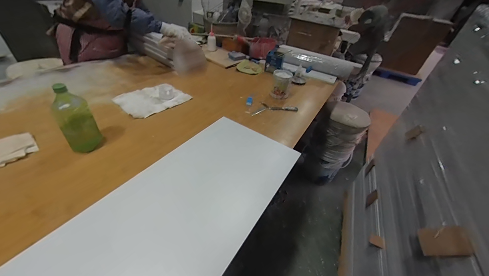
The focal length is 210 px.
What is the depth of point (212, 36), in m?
1.392
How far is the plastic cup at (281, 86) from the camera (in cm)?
106.7
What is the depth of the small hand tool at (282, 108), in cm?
99.0
